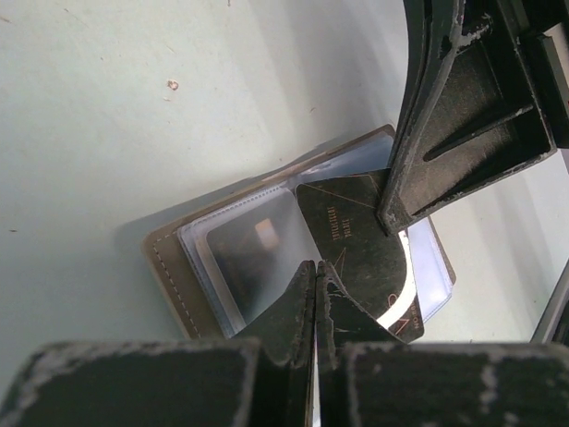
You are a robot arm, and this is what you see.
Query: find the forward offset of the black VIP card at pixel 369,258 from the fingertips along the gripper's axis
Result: 2.2 cm
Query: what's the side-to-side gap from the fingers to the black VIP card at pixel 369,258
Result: 2.4 cm to the right
